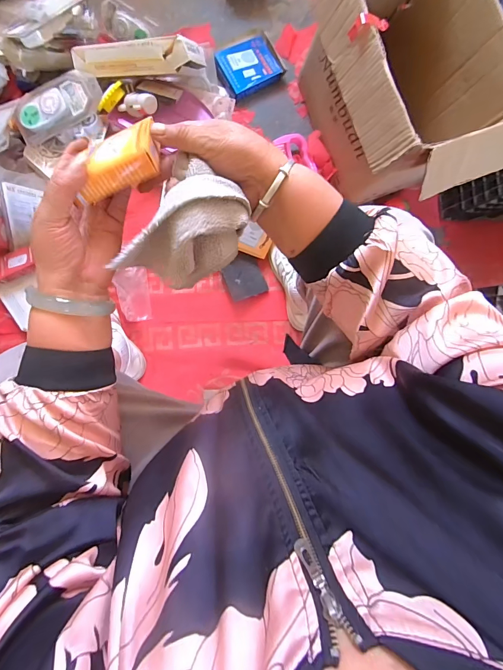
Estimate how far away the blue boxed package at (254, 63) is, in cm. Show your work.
Opposite edges: (220, 79), (276, 52)
True span ~ 15.3 cm
Span in pixels = sqrt((276 - 220)**2 + (79 - 52)**2) = 62 px
Focal length ~ 340 px
Distance = focal length * true span / span in pixels = 340 * 15.3 / 62 = 83.9 cm
